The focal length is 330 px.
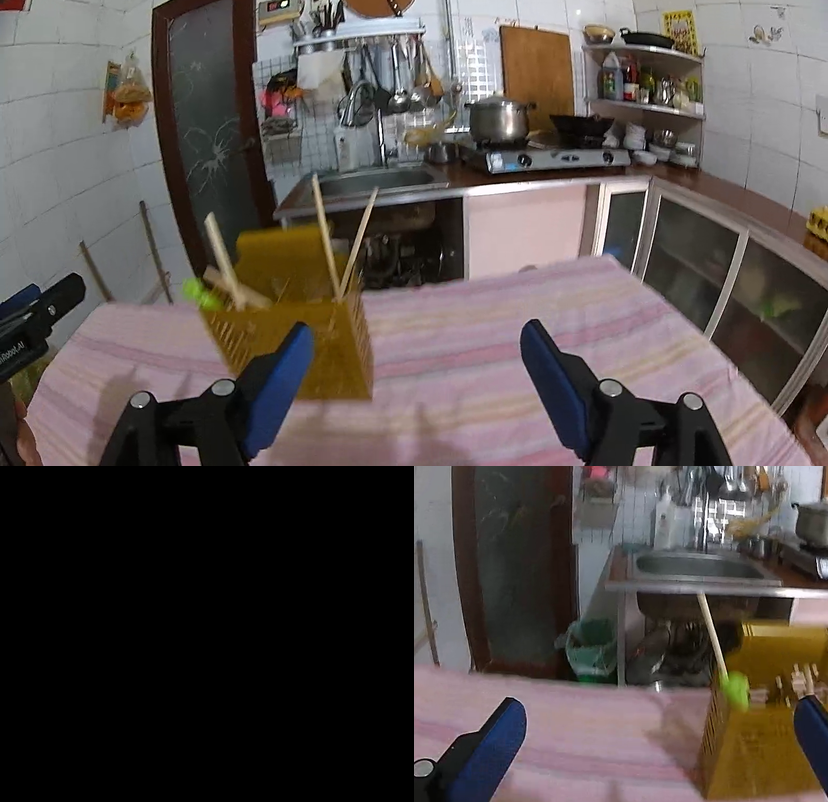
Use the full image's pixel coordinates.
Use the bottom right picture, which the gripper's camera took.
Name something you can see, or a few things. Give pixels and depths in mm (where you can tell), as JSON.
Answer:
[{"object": "yellow slotted utensil holder", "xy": [764, 744], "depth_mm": 253}, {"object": "sink", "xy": [695, 568]}, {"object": "green-ended wooden utensil", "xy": [736, 690], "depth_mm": 228}, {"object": "pink striped tablecloth", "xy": [578, 749], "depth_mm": 363}]

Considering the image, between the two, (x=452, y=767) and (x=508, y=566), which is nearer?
(x=452, y=767)

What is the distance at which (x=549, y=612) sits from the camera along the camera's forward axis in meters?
1.65

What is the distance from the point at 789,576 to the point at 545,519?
1.10 meters

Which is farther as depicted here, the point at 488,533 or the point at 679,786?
the point at 488,533

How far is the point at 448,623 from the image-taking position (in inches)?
66.08

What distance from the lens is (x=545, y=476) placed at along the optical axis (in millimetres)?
1360

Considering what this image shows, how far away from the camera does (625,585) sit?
37.53 inches

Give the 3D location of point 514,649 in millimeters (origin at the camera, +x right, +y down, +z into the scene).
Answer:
(-589, 92, 1759)

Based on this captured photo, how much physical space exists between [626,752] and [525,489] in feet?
4.55

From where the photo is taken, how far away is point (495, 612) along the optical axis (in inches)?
65.59

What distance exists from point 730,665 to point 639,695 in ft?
0.59

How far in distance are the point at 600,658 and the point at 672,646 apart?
1.213 ft

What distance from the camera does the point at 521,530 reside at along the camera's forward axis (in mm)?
1478

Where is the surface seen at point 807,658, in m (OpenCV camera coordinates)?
(0.189, 0.028, 0.298)

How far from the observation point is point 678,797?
30.2 centimetres

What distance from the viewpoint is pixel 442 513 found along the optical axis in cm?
142.0

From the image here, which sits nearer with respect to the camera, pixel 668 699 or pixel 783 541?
pixel 668 699
